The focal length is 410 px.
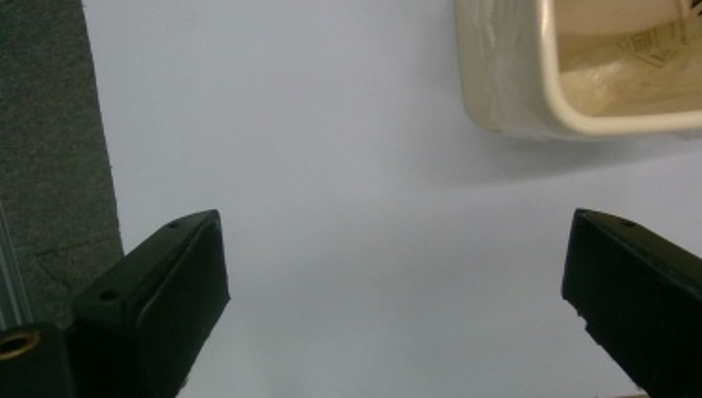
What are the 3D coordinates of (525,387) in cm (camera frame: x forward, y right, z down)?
(36.7, 15.9, 17.2)

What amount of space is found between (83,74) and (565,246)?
108.1 cm

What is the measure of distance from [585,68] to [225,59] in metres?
0.285

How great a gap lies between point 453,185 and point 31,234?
1.131 metres

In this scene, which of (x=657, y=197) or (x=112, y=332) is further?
(x=657, y=197)

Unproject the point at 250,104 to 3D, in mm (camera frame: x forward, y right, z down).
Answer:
(323, -79, -74)

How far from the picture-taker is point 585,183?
34.3 cm

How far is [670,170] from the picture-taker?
1.130 feet

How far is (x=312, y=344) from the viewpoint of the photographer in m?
0.353

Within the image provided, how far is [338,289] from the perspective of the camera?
0.347 metres

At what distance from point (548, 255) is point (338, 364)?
0.674 ft

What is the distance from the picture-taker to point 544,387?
36.8 centimetres

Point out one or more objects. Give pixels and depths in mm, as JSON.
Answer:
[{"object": "cup", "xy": [606, 61], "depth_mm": 324}]

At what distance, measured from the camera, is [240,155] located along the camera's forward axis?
0.328m

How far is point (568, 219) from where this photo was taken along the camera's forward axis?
0.347 meters

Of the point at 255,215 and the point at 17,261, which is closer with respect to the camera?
the point at 255,215

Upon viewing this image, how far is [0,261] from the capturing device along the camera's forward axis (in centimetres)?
105.7

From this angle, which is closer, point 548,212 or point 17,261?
point 548,212
